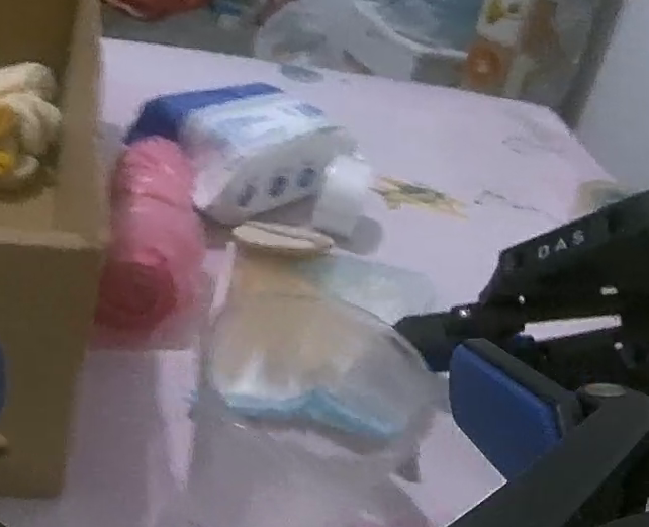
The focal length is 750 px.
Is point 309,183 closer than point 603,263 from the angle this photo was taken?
No

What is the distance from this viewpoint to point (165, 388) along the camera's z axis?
1.010ft

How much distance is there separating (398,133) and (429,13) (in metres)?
0.748

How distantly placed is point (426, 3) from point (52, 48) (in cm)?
95.8

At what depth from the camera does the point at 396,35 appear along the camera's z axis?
1.294m

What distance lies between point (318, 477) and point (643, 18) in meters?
1.109

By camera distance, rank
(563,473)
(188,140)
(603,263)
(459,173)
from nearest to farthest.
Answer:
(563,473)
(603,263)
(188,140)
(459,173)

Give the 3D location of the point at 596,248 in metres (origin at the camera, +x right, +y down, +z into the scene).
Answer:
(0.098, -0.004, 0.263)

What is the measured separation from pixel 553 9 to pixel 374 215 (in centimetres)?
78.2

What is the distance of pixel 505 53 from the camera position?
1156mm

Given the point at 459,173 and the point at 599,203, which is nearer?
the point at 599,203

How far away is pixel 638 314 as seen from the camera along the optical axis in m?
0.281

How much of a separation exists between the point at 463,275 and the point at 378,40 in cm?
98.3

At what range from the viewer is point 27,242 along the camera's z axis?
0.181 m

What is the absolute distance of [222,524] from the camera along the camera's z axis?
0.235 metres

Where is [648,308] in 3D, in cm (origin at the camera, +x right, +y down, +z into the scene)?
(12.6, 2.0, 27.7)

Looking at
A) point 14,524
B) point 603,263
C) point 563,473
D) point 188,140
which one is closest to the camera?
point 563,473

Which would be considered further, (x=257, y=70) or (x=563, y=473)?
(x=257, y=70)

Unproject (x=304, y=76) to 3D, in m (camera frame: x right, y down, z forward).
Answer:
(-0.016, -0.161, 0.645)

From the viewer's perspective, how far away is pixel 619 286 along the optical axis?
0.273 meters

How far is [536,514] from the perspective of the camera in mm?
75

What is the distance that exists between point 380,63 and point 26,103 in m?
1.044

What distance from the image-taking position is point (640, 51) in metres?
1.112
